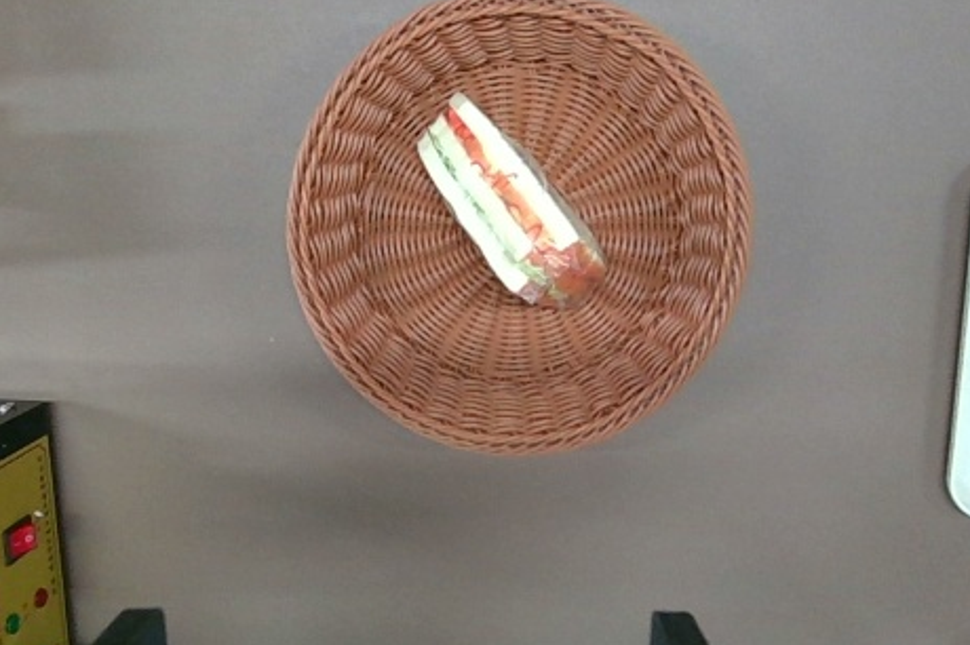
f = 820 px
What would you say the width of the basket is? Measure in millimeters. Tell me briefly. Probably around 295mm.
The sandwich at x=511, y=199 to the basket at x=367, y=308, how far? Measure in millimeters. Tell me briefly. Just about 150mm.
